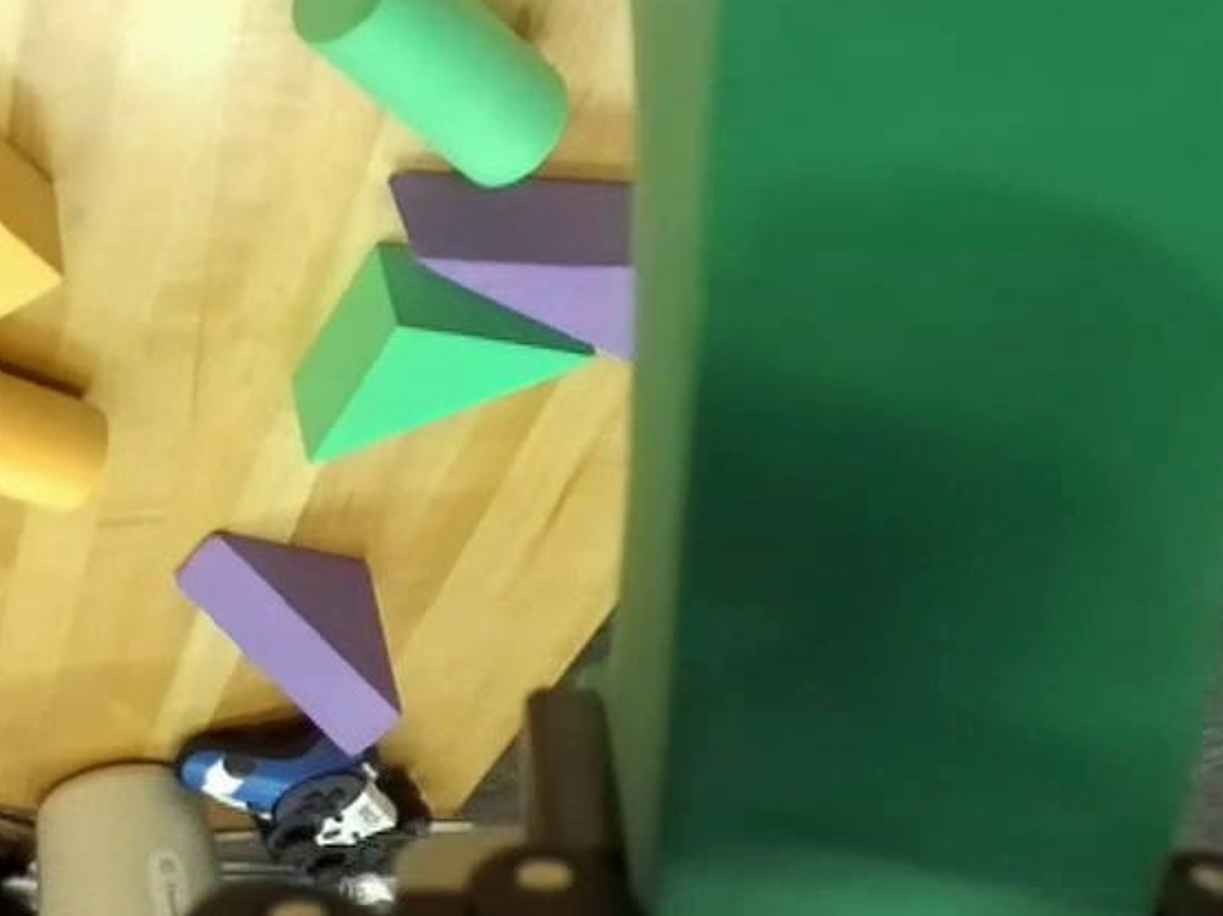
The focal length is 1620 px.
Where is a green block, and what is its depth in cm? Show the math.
Pixel: (422, 349)
Endpoints: (390, 243), (453, 413)
Span in the image = sqrt((453 - 390)^2 + (413 - 243)^2) = 181 px
Real span ≈ 5.8 cm
Distance = focal length * real span / span in the image = 1620 * 5.8 / 181 = 51.9 cm
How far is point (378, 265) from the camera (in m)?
0.515
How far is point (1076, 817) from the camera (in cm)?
12.1
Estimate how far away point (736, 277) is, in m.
0.102
